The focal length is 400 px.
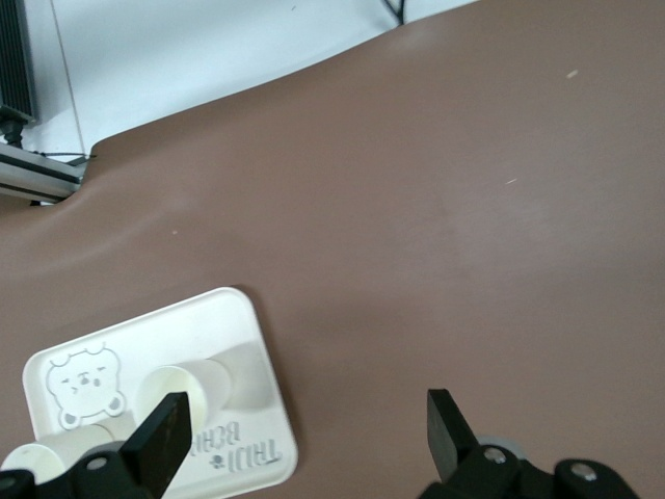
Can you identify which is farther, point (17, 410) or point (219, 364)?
point (17, 410)

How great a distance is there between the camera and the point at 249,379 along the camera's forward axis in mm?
450

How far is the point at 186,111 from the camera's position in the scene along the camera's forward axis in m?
0.48

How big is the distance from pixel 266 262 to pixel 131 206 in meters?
0.19

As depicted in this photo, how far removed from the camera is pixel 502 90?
424 mm

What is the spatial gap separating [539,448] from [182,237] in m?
0.45

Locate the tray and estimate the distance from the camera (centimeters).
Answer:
(248,343), 45.2 centimeters

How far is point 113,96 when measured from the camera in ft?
1.68

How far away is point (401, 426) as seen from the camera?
422 mm

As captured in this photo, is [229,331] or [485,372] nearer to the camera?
[485,372]

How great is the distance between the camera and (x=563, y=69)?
41.5 centimetres

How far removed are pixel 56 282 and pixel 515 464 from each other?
56.3 centimetres

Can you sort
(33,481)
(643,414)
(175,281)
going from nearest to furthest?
(33,481) → (643,414) → (175,281)

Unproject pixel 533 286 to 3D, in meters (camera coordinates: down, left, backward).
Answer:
(0.036, -0.202, -0.408)

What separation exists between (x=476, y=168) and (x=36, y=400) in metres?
0.59

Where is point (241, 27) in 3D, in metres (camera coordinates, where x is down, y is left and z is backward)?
(-0.273, 0.114, -0.488)

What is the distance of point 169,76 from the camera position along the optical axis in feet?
1.64

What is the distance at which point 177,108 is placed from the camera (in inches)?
19.44
